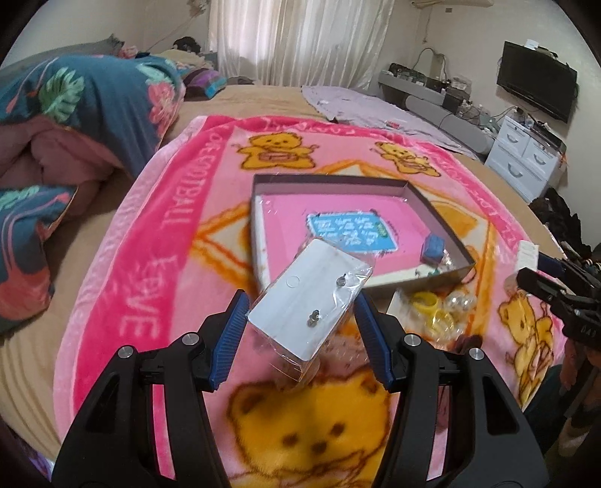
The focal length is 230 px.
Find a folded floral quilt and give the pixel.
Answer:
(75,112)

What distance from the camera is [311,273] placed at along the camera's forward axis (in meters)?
0.125

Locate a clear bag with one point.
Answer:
(306,300)

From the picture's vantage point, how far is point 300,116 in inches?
31.34

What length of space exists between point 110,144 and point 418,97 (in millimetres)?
2571

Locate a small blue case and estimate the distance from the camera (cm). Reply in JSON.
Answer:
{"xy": [433, 246], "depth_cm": 29.8}

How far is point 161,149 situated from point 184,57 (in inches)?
77.52

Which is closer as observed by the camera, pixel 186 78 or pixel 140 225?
pixel 140 225

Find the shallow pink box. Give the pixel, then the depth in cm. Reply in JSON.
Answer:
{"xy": [262, 184], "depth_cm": 37.4}

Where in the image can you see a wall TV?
(535, 80)

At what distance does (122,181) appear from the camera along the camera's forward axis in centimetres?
40.1

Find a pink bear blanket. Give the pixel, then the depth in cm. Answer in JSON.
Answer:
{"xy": [157, 240], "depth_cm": 28.8}

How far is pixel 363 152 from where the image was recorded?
0.577 metres

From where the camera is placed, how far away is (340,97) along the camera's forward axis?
4.093ft

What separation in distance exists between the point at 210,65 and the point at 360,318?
2594mm

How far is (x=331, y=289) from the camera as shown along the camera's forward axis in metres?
0.119

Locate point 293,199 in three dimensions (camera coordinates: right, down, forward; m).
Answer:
(-0.011, -0.067, 0.384)

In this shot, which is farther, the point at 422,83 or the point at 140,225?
the point at 422,83

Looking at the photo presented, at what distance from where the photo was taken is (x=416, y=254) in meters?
0.319

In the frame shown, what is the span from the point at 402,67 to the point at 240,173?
3088 mm

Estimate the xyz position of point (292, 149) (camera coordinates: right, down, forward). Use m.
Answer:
(-0.019, -0.216, 0.532)

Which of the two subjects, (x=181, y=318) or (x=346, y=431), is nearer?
(x=346, y=431)

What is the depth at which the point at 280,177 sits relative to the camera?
1.228ft
